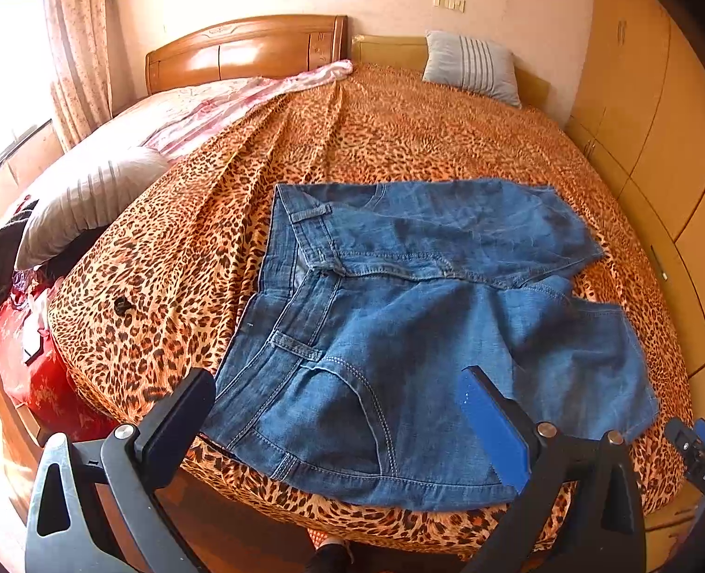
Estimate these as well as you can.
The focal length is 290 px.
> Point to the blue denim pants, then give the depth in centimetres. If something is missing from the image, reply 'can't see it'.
420,315, 27.3 centimeters
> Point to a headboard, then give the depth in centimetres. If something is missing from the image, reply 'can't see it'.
247,51, 146.0 centimeters
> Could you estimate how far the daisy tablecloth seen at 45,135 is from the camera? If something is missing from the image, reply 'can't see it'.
can't see it
